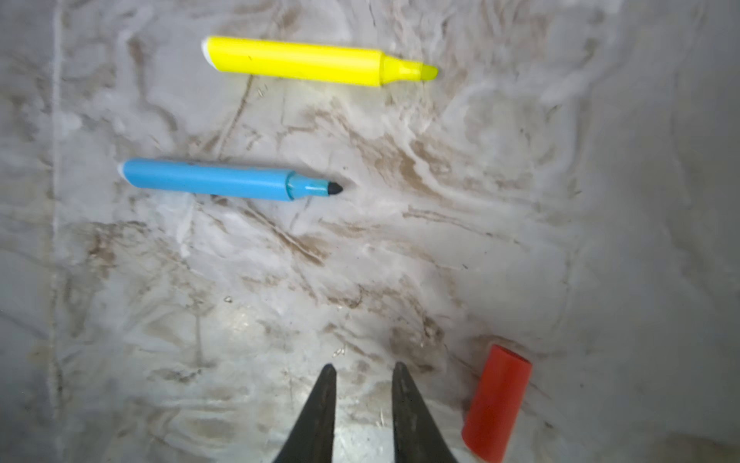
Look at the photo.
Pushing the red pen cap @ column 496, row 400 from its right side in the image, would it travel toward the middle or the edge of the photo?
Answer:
the middle
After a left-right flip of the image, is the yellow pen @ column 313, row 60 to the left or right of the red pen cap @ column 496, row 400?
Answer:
right
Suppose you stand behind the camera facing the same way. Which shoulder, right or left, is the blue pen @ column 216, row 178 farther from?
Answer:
right
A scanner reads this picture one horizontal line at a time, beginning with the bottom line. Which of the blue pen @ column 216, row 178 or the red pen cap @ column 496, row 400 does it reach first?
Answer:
the red pen cap
